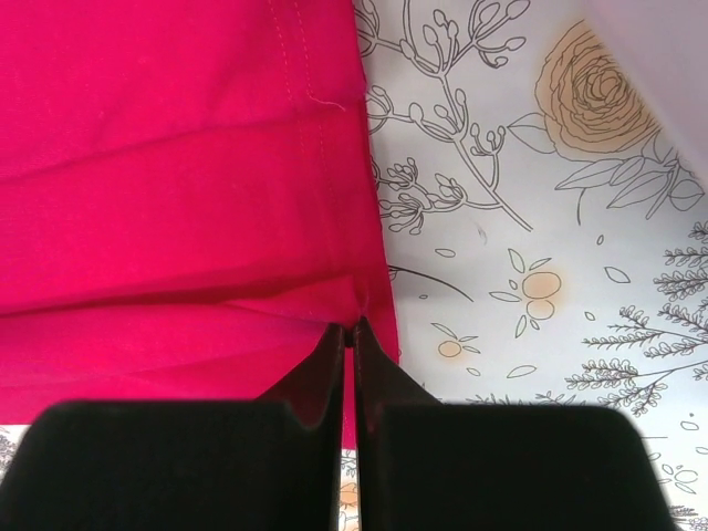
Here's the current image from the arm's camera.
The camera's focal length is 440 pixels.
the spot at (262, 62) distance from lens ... 5.3 in
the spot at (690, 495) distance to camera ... 7.3 in
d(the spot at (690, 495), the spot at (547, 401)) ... 3.2 in
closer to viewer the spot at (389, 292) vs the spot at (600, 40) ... the spot at (600, 40)
